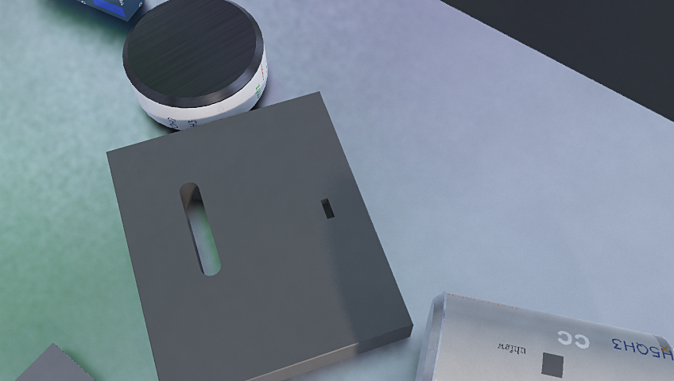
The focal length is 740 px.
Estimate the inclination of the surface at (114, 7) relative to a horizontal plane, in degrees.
About 90 degrees.

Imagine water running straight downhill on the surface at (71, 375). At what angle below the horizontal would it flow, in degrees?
About 0 degrees.

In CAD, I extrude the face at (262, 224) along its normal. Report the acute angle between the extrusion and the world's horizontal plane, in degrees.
About 90 degrees.

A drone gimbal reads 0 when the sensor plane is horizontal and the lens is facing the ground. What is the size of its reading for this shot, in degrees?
About 27 degrees.

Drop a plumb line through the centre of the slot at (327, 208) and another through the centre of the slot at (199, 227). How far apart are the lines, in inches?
About 3 inches.

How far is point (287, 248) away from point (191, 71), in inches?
About 5 inches.

